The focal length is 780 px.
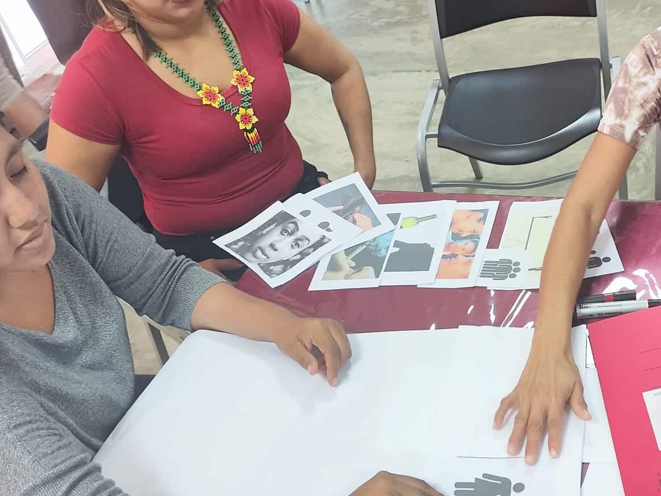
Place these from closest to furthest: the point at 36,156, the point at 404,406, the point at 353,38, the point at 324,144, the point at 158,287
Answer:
the point at 404,406 → the point at 158,287 → the point at 36,156 → the point at 324,144 → the point at 353,38

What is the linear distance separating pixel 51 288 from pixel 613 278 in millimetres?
803

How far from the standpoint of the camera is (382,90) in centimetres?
326

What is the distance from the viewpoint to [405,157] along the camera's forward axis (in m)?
2.84

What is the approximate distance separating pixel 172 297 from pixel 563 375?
2.20 ft

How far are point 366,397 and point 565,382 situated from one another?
0.26 metres

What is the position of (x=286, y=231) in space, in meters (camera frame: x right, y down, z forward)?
(-0.07, -0.03, 1.38)

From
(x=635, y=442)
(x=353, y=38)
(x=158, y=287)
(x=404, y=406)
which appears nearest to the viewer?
(x=635, y=442)

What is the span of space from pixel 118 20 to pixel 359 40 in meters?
2.28

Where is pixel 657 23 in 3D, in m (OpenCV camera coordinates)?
(1.33, -0.91, 3.09)

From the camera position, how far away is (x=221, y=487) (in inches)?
37.6

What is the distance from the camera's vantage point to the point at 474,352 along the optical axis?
101 cm

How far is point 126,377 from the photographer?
1.23 m

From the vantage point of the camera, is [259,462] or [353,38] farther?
[353,38]

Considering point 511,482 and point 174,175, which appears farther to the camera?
point 174,175

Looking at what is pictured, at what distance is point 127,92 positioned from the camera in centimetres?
156

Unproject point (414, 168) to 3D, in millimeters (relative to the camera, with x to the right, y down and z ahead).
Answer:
(301, -280, 2767)

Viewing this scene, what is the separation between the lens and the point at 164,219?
1.78m

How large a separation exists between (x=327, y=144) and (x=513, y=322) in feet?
6.81

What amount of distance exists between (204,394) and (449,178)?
1718 millimetres

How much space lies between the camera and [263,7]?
1.73 metres

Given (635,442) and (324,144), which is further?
(324,144)

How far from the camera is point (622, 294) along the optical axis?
1007 mm
